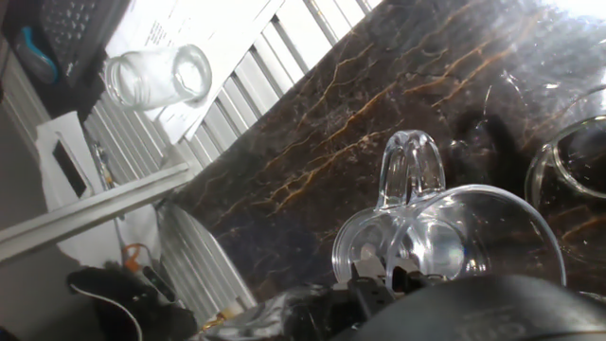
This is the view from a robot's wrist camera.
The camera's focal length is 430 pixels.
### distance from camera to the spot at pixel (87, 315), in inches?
37.0 in or so.

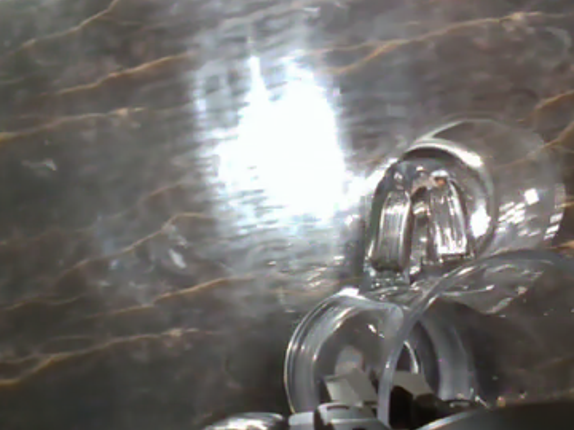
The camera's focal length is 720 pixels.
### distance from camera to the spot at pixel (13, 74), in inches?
18.3 in or so.

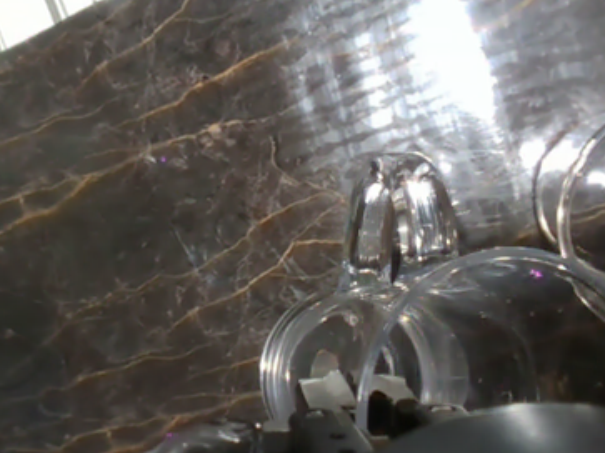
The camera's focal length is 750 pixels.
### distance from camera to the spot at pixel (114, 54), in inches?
16.2 in or so.

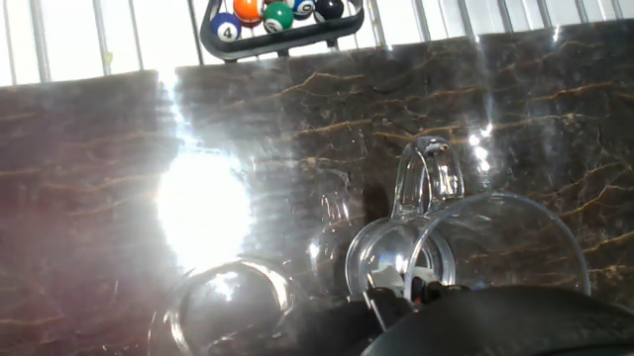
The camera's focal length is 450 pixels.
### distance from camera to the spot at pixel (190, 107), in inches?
14.1 in or so.

